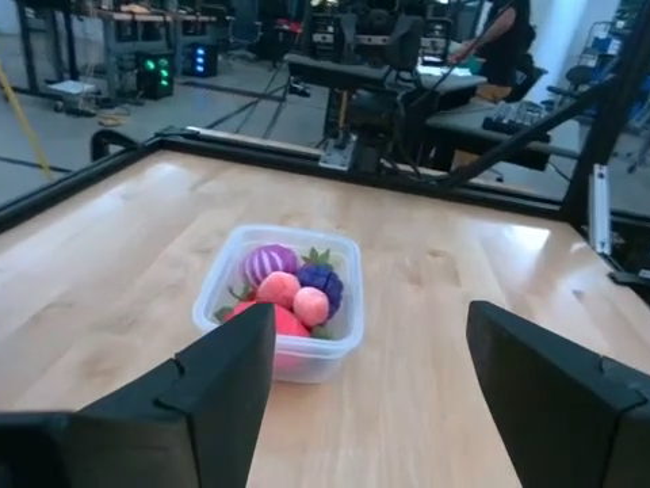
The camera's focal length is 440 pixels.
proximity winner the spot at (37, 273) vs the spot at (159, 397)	The spot at (159, 397)
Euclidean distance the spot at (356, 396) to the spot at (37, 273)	30.8 cm
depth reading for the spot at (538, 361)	7.4 cm
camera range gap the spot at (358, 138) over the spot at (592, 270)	18.3 cm
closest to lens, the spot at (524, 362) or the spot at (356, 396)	The spot at (524, 362)
